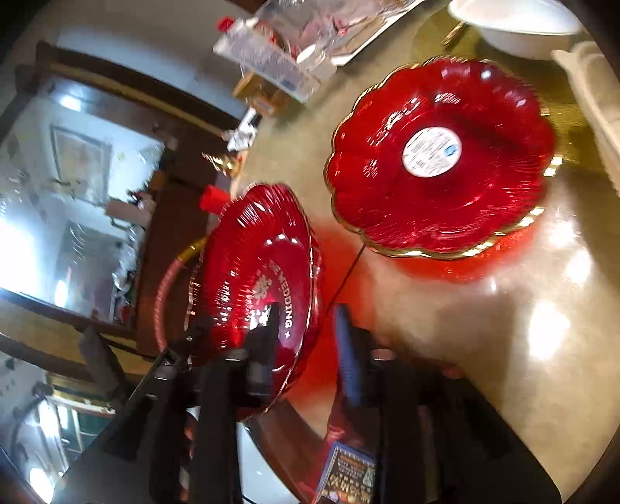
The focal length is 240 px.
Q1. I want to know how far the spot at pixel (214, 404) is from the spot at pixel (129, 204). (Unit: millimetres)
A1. 1226 millimetres

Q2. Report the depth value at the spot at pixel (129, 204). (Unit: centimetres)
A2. 91 centimetres

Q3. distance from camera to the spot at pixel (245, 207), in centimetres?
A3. 22 centimetres

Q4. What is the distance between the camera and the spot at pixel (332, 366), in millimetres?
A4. 188 millimetres

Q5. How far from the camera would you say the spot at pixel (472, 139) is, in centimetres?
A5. 12 centimetres

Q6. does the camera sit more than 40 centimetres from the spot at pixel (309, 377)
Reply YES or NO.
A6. NO

